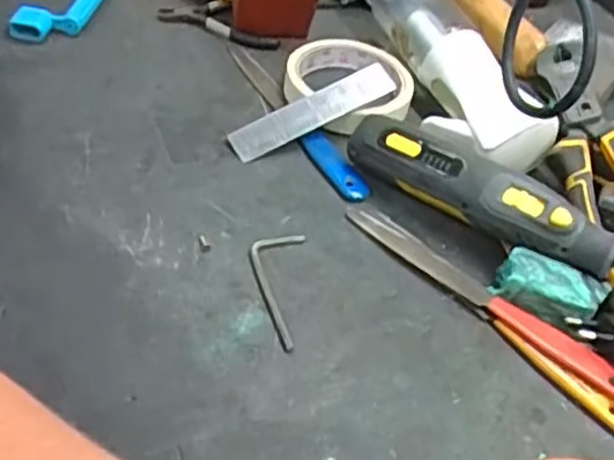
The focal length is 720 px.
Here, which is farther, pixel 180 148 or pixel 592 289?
pixel 180 148

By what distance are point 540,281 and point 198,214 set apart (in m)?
0.200

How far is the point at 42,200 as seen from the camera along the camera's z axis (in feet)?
1.373

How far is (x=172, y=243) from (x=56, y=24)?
0.236 metres

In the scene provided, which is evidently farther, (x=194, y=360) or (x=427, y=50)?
(x=427, y=50)

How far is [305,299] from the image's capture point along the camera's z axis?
1.298 feet

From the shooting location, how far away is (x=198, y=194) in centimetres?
43.9

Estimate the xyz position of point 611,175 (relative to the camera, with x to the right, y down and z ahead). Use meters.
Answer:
(0.203, -0.037, 0.481)

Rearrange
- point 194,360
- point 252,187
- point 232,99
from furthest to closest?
1. point 232,99
2. point 252,187
3. point 194,360

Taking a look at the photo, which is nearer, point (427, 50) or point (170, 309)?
point (170, 309)

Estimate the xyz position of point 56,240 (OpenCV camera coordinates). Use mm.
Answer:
(-141, 6, 405)

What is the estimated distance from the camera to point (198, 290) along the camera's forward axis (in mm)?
392

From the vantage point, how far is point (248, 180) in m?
0.456

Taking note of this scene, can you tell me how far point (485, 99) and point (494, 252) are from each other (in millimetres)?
164

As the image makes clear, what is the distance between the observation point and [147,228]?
0.415m

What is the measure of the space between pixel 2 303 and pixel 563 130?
0.364 m

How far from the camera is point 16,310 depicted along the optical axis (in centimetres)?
36.7

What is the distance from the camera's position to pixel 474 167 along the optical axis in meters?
0.425

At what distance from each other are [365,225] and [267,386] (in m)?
0.128

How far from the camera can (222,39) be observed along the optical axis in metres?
0.588

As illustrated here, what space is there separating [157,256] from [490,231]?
0.629 ft

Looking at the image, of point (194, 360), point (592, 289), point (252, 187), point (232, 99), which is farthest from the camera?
point (232, 99)

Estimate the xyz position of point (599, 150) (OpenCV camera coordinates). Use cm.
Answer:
(19.5, -5.3, 48.0)
